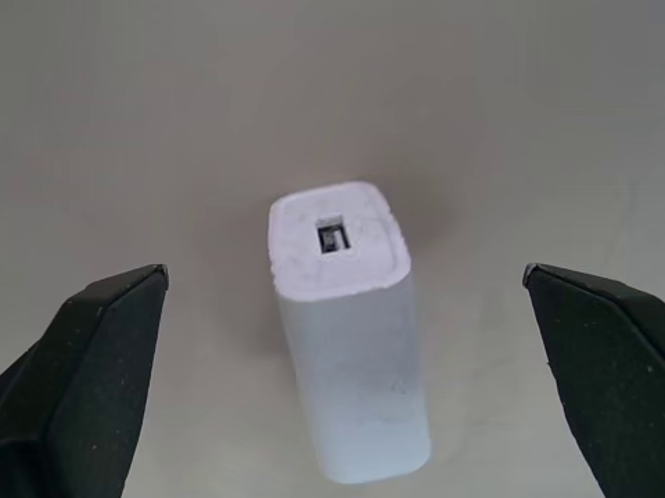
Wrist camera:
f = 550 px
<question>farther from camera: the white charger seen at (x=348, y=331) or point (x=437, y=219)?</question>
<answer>Point (x=437, y=219)</answer>
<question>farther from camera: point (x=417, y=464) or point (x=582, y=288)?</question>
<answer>Point (x=417, y=464)</answer>
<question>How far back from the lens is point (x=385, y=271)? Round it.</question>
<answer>0.09 m</answer>
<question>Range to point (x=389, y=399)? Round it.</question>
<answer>0.10 m</answer>
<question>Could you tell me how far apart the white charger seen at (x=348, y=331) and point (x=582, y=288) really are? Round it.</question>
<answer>0.04 m</answer>
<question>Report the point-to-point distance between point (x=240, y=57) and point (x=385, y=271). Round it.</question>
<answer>0.05 m</answer>
